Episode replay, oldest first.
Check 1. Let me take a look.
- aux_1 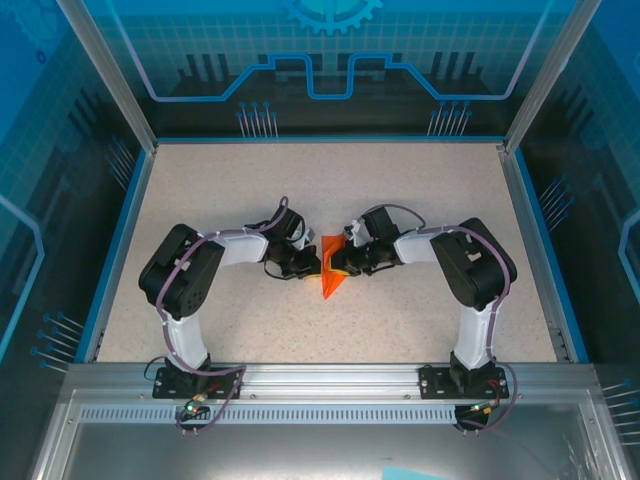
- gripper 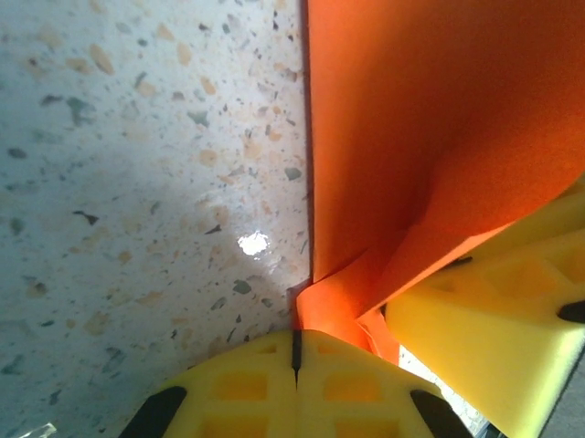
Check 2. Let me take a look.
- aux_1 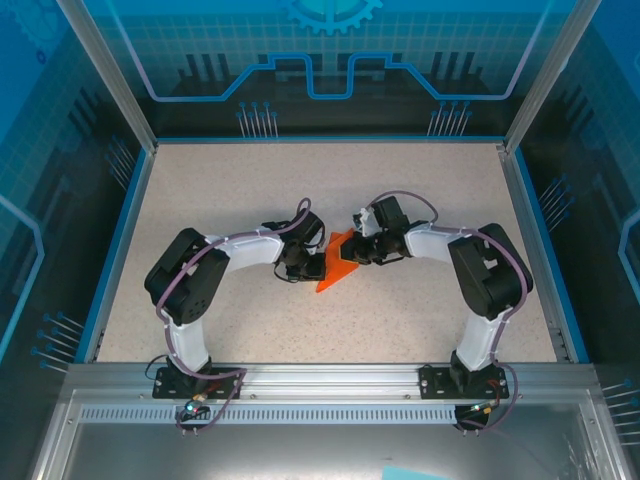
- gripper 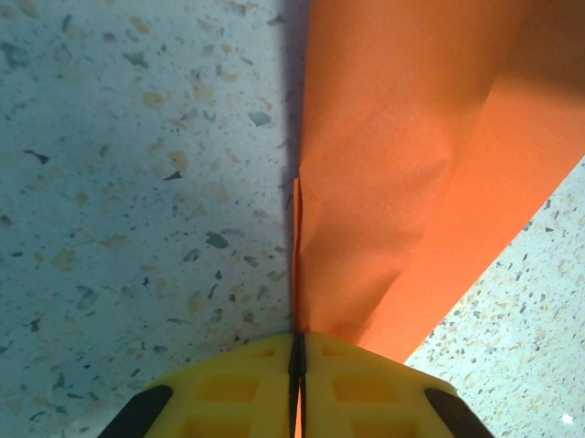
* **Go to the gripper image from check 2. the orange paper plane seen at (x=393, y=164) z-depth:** 3.3 in.
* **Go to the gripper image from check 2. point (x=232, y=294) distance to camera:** 3.2 in.
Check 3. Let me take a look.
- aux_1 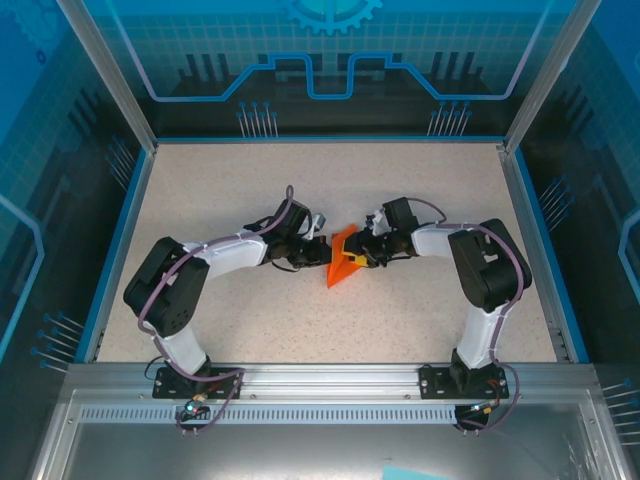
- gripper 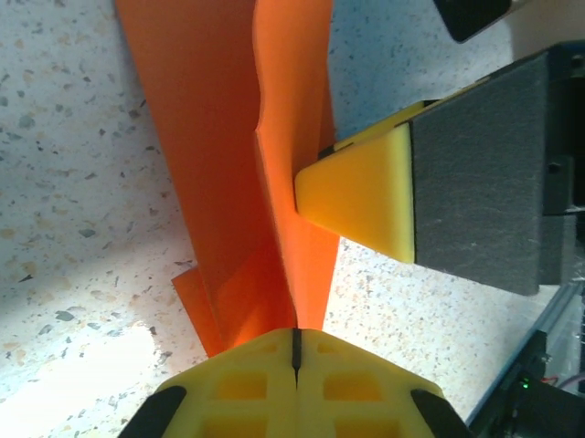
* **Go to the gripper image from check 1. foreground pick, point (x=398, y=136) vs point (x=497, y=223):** Point (x=497, y=223).
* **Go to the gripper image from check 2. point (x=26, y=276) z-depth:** 2.5 in.
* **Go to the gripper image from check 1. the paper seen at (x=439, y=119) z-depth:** 3.1 in.
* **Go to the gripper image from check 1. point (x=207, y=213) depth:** 2.6 in.
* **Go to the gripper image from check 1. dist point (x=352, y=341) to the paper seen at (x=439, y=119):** 2.5 in.
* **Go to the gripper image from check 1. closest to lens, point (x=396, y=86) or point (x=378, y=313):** Point (x=396, y=86).
